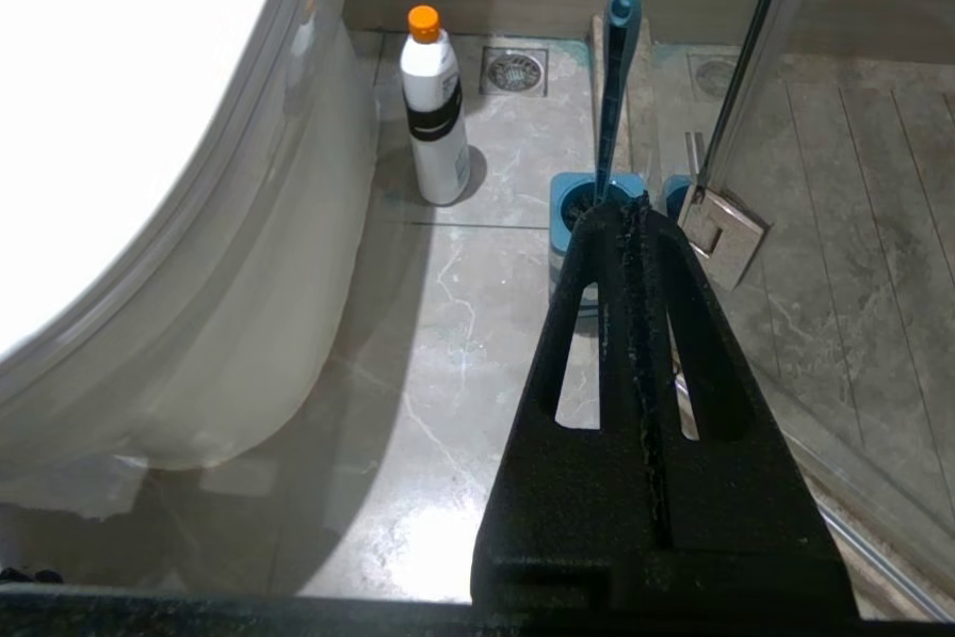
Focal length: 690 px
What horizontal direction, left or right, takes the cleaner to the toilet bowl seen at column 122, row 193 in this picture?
Left
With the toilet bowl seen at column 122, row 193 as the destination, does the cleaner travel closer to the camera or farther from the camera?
Closer
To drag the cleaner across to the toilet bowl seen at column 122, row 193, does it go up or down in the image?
Down
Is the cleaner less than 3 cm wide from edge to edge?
No
